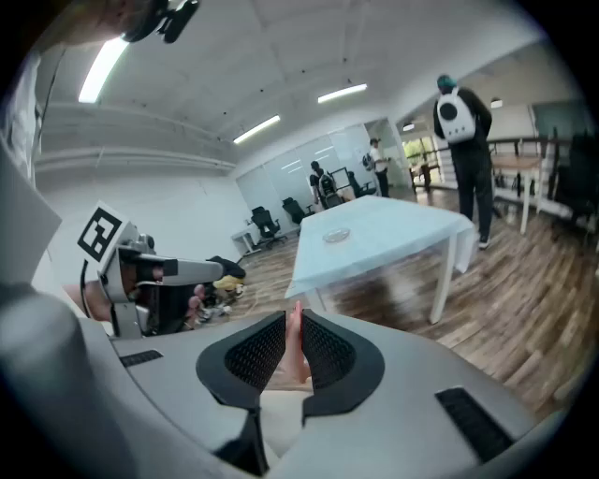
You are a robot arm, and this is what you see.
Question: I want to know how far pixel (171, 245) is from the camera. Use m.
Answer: 2.081 m

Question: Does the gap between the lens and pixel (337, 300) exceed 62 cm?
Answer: Yes

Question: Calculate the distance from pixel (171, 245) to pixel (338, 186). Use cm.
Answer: 374.6 cm

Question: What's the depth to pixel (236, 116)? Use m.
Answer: 2.796 m

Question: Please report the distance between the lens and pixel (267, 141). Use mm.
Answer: 3801 mm

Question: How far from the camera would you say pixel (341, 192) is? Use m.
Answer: 3.225 m

